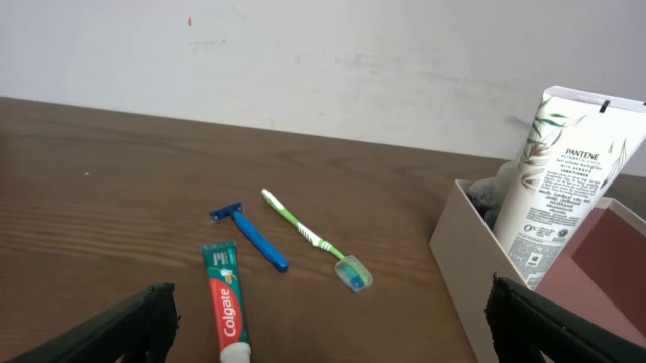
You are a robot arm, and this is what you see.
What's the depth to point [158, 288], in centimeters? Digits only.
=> 8.7
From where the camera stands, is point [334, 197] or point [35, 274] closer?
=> point [35, 274]
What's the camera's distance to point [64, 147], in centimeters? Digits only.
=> 46.0
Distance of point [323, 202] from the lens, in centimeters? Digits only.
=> 43.9
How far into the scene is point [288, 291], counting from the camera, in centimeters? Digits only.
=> 30.5
